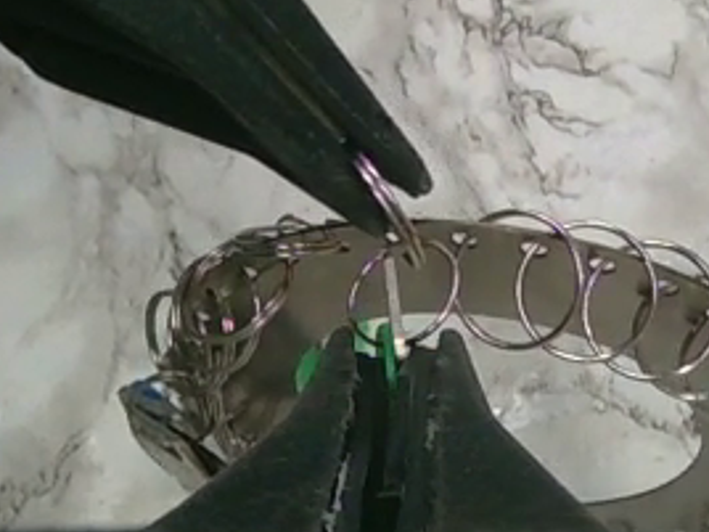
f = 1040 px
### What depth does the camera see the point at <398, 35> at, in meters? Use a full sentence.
Measured from the camera, the point at <398, 35> is 0.389 meters away.

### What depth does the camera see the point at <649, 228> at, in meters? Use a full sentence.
Measured from the camera, the point at <649, 228> is 0.332 meters away.

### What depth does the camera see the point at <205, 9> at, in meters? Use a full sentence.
Measured from the camera, the point at <205, 9> is 0.146 meters away.

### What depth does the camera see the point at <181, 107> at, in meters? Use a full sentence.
Measured from the camera, the point at <181, 107> is 0.179 meters away.

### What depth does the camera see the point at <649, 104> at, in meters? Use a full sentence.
Measured from the camera, the point at <649, 104> is 0.359 meters away.

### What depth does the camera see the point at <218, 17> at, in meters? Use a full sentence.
Measured from the camera, the point at <218, 17> is 0.148 meters away.

